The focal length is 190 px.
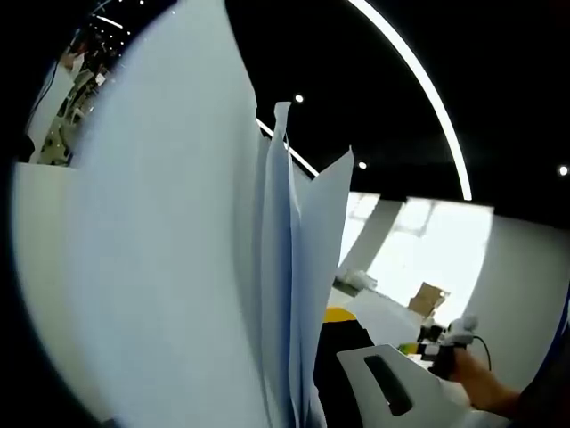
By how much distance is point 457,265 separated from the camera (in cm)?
179.3

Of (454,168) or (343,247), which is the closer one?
(454,168)

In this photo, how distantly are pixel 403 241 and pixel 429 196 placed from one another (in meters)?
0.981

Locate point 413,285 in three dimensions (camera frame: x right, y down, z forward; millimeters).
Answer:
(1574, 987, 2155)

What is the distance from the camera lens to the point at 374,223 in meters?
3.453

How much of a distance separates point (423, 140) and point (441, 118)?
78.6 centimetres

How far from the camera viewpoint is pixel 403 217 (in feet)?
9.860

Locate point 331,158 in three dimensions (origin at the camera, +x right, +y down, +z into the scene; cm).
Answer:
(64.0, -118.1, 376.7)

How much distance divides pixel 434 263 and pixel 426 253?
222 mm

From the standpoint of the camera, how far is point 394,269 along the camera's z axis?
255.3cm

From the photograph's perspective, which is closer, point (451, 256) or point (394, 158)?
point (451, 256)

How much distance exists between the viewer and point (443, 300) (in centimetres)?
122.7

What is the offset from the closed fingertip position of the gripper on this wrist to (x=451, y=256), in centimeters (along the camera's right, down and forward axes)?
(208.1, 51.8, 180.3)

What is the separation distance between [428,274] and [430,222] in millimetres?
882

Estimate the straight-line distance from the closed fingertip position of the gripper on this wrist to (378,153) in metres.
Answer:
3.192

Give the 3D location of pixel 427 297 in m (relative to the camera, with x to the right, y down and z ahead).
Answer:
(1.099, 0.717, 1.256)

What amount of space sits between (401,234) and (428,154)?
4.540 ft

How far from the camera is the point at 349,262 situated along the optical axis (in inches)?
129.93

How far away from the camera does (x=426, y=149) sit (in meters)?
2.100

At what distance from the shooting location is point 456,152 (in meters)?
1.463

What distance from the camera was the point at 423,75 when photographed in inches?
40.23

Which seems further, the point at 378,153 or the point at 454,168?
the point at 378,153

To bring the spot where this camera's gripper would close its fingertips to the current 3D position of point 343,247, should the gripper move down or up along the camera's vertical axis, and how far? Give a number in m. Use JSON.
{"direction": "down", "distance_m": 0.594}

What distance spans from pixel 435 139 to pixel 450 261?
164.4cm
